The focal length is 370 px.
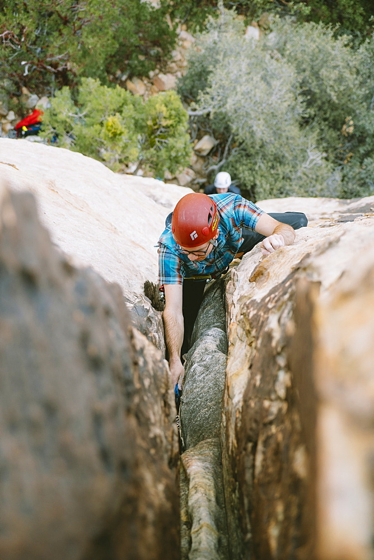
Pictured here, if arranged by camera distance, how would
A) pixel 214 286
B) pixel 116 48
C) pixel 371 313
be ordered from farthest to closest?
1. pixel 116 48
2. pixel 214 286
3. pixel 371 313

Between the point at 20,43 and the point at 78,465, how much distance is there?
13.4 meters

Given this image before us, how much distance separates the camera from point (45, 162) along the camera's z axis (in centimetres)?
524

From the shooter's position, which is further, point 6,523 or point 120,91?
point 120,91

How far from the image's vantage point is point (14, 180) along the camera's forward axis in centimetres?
370

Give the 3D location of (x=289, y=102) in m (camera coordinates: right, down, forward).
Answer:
(3.39, -5.84, 12.31)

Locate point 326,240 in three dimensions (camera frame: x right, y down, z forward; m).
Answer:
(0.81, -0.23, 2.17)

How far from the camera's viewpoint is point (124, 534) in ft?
4.48

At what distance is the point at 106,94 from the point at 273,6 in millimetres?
11137

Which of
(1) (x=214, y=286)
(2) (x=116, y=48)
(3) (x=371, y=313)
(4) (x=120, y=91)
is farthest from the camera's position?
(2) (x=116, y=48)

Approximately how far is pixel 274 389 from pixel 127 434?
70 centimetres

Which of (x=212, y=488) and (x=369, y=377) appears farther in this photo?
(x=212, y=488)

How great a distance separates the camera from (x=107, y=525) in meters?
1.28

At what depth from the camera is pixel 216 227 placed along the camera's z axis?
3533 millimetres

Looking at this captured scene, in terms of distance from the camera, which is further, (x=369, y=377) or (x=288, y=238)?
(x=288, y=238)

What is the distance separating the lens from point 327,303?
59.5 inches

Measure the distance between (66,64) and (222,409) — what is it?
1315cm

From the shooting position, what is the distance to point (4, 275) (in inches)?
49.3

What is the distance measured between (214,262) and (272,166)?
1039 cm

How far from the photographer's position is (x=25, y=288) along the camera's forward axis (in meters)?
1.27

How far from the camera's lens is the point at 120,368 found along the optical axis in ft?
5.06

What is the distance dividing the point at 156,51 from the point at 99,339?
51.8ft

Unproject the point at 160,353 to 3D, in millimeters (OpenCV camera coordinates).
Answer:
(-149, 413, 2094)
